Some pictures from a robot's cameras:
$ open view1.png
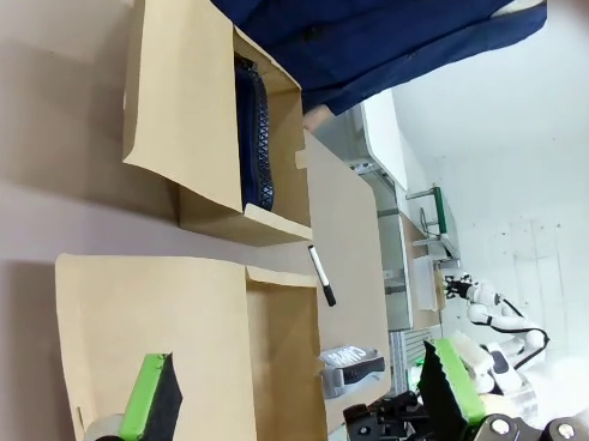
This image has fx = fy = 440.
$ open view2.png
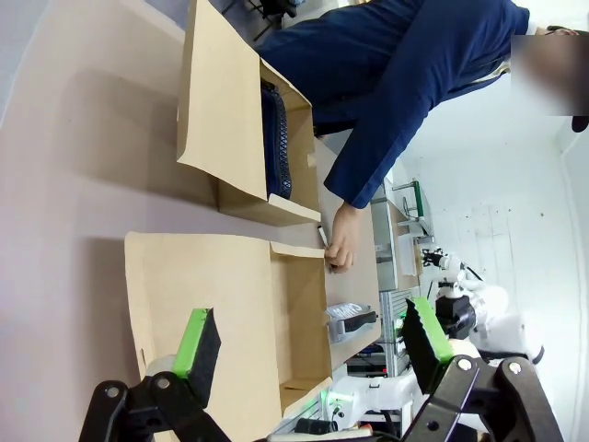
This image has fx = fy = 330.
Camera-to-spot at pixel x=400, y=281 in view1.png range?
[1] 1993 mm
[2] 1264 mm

[1] 1993 mm

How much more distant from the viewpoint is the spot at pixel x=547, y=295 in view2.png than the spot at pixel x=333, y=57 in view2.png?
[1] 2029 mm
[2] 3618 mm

[1] 2029 mm

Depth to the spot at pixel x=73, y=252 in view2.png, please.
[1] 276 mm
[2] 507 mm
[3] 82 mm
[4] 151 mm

[1] 276 mm

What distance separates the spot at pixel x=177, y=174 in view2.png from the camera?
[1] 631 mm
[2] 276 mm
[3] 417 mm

[3] 417 mm

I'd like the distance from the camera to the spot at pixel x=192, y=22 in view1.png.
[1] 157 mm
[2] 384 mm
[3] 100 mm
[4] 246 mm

[2] 384 mm

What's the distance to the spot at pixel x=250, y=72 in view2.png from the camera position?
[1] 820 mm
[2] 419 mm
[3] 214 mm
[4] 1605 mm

[2] 419 mm

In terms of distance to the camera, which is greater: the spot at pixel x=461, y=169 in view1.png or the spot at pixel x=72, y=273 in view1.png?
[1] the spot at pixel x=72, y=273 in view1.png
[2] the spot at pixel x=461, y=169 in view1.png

[2] the spot at pixel x=461, y=169 in view1.png

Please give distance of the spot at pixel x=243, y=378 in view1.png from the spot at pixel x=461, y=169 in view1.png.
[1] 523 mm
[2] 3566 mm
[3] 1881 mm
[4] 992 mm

[2] 3566 mm

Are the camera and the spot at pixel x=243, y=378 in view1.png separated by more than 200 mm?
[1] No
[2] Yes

[2] Yes

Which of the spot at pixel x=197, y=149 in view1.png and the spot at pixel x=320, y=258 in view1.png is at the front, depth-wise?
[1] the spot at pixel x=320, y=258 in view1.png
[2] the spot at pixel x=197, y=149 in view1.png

[2] the spot at pixel x=197, y=149 in view1.png

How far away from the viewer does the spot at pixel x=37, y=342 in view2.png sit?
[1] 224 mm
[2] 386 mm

[1] 224 mm

